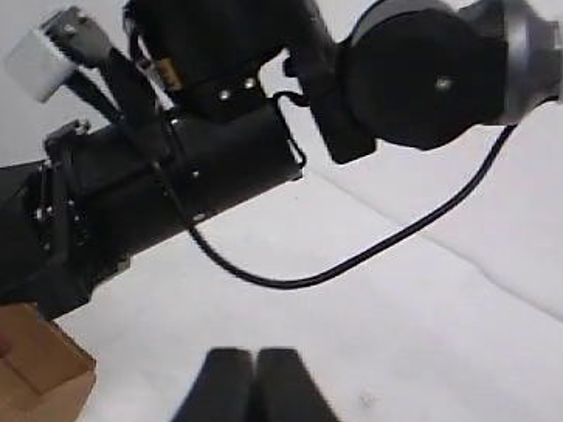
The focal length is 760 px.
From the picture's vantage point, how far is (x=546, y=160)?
78.5 centimetres

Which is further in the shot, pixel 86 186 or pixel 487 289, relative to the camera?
pixel 487 289

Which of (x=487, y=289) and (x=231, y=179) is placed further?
(x=487, y=289)

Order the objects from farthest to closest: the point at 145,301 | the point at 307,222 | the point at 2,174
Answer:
the point at 307,222 > the point at 2,174 > the point at 145,301

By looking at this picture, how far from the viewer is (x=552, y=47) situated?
34.0cm

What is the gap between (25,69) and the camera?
32.1 cm

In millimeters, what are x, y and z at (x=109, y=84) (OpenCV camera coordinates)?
(-75, -55, 330)

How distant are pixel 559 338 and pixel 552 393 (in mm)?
109

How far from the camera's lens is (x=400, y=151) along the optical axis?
0.867 metres

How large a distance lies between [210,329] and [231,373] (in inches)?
18.49

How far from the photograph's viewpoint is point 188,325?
56.3 centimetres

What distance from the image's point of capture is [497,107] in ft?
1.121

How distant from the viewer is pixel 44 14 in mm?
1098

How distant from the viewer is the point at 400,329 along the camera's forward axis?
67.3 cm

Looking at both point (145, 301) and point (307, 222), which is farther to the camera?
point (307, 222)

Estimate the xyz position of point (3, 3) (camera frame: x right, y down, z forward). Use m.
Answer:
(-0.423, -0.316, 1.142)

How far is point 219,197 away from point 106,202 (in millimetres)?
51

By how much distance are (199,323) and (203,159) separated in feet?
0.843

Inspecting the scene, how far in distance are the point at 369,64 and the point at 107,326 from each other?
0.287 meters

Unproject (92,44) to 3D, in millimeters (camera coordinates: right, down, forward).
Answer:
(-81, -72, 323)

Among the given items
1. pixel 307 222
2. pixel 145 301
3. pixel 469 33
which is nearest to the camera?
pixel 469 33

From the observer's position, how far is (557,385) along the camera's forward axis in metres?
0.694

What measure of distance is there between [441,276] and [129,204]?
520 millimetres
